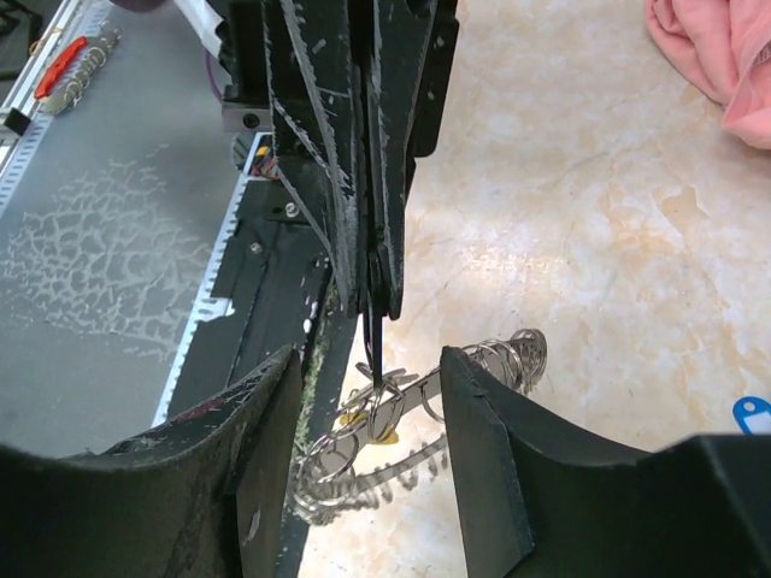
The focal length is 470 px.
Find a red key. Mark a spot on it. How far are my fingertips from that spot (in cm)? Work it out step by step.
Where the fingertips would meet: pixel (373, 357), depth ≈ 14.9 cm
Red key: pixel (57, 69), depth ≈ 66.3 cm
Ahead = object depth - fingertip depth = 66.3 - 14.9 = 51.4 cm
Right of the fingertips ≈ -46.3 cm
Down from the fingertips ≈ -33.8 cm
Distance = √(ahead² + right² + down²) = √(51.4² + (-46.3)² + (-33.8)²) = 77.0 cm
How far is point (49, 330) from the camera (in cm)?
49.1
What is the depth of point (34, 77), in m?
0.687
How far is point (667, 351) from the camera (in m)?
0.326
